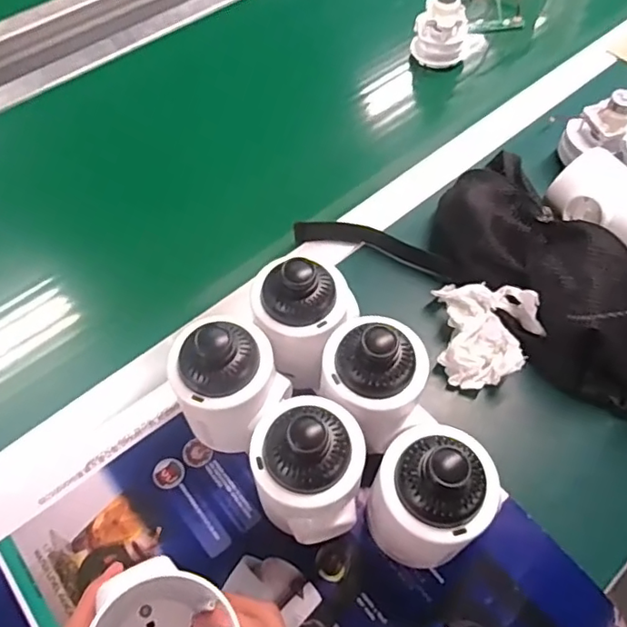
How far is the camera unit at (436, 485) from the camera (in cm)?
38.6
